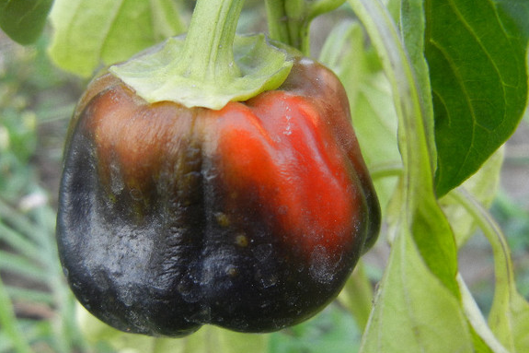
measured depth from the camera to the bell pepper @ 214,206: 198 mm
